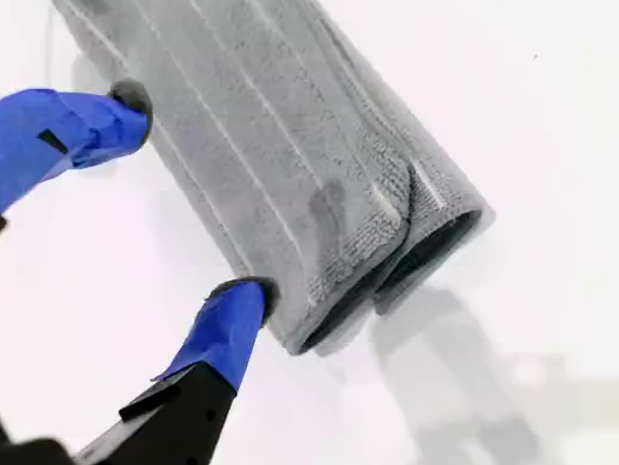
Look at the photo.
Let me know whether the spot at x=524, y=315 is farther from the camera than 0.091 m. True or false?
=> true
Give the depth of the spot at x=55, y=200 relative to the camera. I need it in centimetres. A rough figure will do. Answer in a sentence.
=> The spot at x=55, y=200 has a depth from the camera of 37 cm.
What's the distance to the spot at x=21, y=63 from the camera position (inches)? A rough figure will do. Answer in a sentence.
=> The spot at x=21, y=63 is at a depth of 15 in.
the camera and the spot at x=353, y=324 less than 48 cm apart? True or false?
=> true
